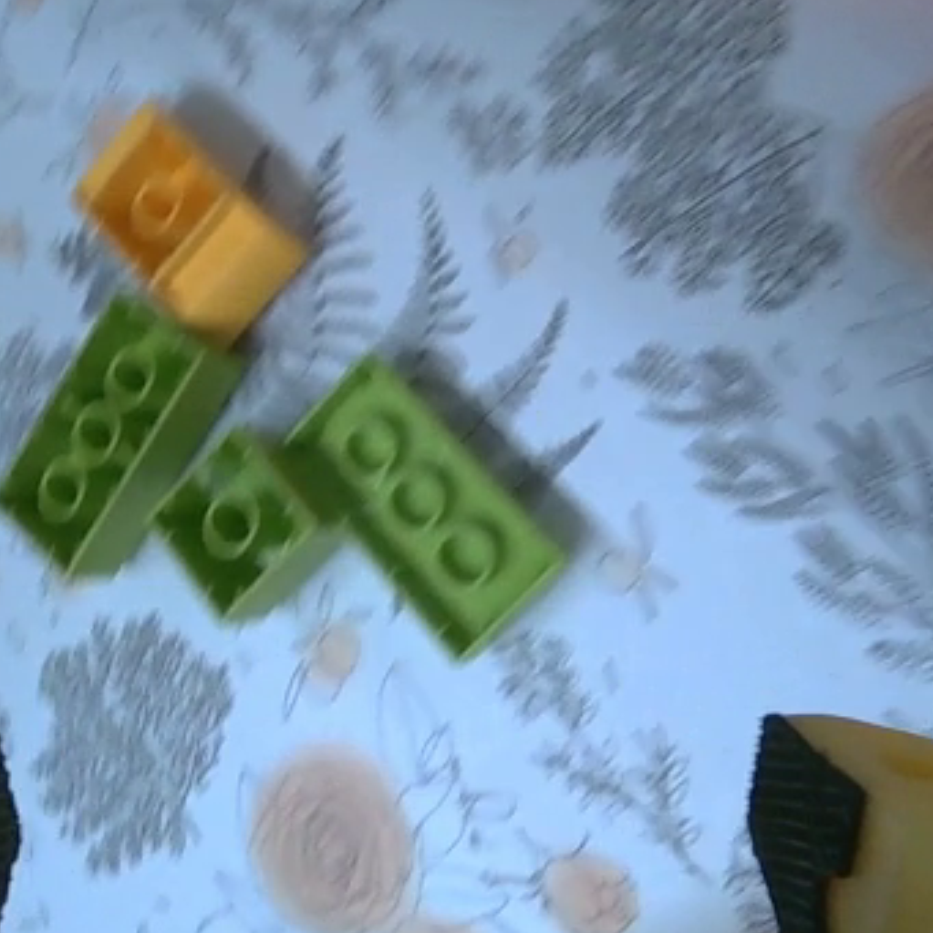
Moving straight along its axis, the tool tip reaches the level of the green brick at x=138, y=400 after 15.5 cm.
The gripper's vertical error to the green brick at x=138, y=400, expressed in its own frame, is 4.2 cm down.
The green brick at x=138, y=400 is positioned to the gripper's left.
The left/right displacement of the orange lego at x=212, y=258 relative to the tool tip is 3.7 cm left.
